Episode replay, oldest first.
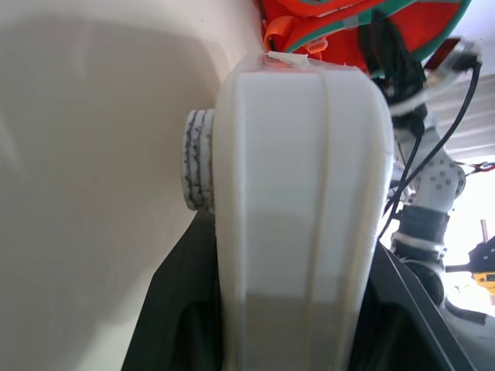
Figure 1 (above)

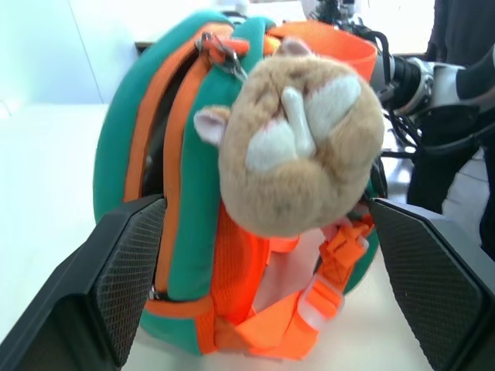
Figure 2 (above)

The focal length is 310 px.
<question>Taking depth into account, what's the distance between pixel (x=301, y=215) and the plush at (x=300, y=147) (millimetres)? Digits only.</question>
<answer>25</answer>
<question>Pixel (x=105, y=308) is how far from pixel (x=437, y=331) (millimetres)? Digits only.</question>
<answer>73</answer>
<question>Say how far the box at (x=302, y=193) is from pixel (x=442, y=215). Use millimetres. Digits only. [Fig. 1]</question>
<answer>364</answer>
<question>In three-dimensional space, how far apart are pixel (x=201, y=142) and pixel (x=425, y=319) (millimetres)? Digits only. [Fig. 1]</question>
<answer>56</answer>
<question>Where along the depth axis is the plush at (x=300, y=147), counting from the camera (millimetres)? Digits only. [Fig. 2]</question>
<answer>112</answer>
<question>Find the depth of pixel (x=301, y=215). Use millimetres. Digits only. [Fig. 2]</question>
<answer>110</answer>
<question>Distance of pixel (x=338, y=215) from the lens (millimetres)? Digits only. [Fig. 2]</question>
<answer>118</answer>
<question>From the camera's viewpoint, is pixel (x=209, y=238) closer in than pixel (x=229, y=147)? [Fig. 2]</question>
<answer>no</answer>
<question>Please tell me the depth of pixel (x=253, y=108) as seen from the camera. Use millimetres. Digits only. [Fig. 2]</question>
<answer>116</answer>
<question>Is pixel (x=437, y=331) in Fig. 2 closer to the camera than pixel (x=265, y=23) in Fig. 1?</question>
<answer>yes</answer>
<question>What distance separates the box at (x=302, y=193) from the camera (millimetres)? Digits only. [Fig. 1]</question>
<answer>56</answer>
